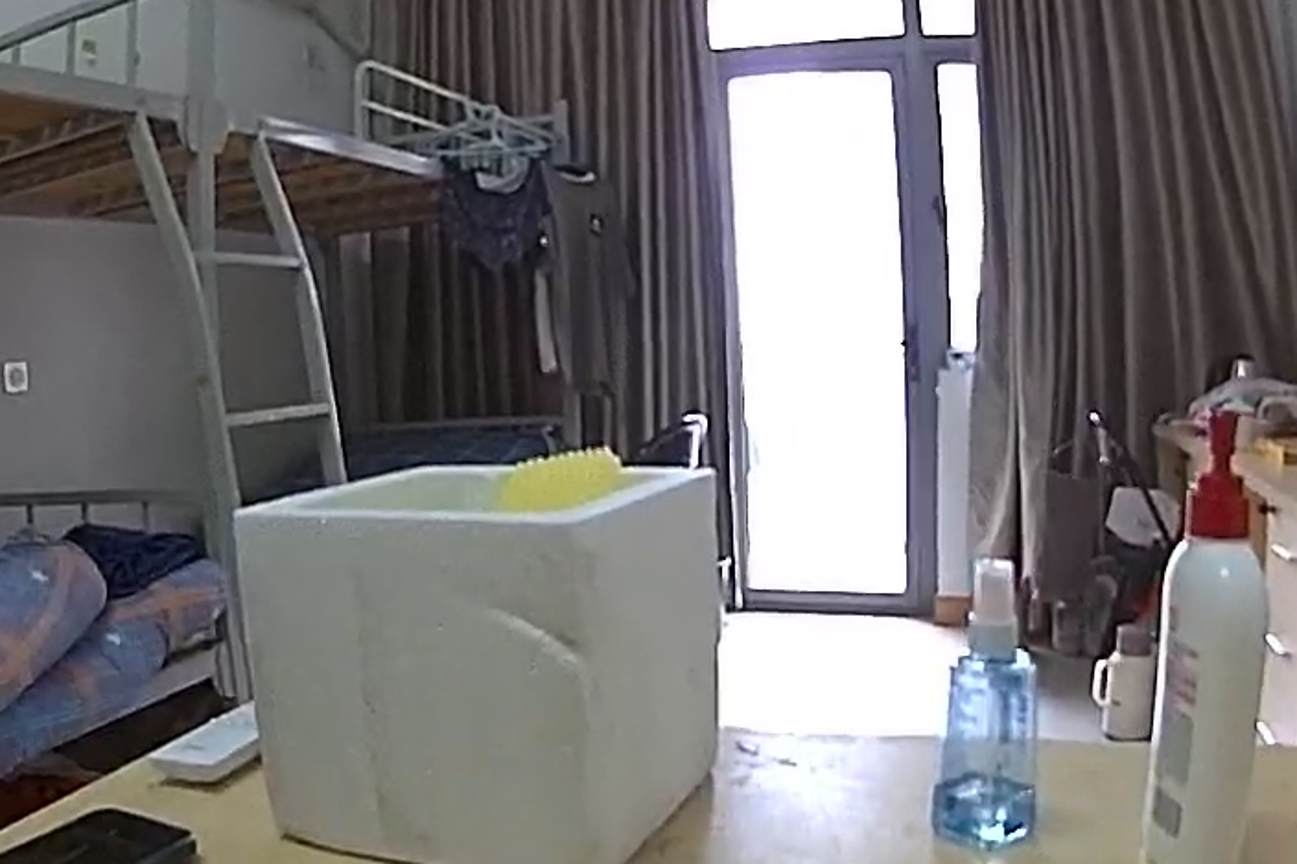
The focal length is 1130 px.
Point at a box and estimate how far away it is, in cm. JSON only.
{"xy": [489, 691], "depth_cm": 45.9}
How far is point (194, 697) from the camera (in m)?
2.392
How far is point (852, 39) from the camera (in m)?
3.625
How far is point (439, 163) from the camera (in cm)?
288.3
